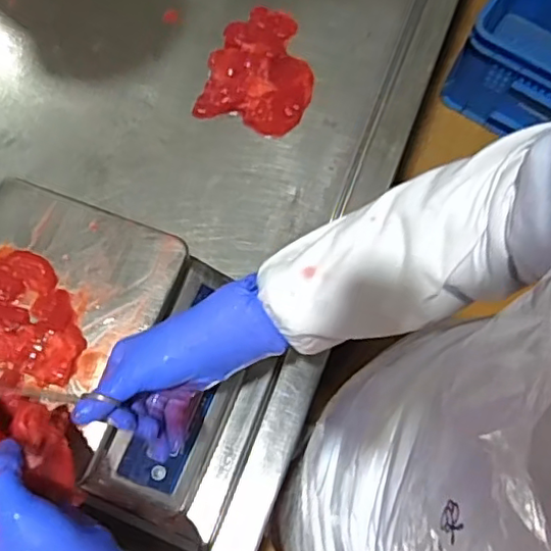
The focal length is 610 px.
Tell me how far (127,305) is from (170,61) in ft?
1.162

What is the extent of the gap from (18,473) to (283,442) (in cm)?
26.1

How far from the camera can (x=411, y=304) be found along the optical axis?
0.409 metres

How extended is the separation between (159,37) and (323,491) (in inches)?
22.26

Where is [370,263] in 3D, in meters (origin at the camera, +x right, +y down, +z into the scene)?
(0.058, -0.005, 0.400)

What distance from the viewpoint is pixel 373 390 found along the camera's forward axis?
0.421 metres

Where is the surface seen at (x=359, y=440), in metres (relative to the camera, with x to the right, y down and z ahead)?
(0.051, 0.105, 0.382)

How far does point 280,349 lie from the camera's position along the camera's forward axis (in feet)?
1.437

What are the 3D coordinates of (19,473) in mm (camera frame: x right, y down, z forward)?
(-161, 126, 363)

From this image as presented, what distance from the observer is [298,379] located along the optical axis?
1.888 ft

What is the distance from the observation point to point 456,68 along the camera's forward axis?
1.526m

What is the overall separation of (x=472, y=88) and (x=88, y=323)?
1287 mm

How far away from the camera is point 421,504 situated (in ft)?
0.839

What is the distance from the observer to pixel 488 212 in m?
0.383

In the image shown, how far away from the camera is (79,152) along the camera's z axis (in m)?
0.695

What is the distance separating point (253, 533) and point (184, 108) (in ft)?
1.516

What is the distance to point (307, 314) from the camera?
41.0cm

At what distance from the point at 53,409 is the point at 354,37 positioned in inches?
21.32
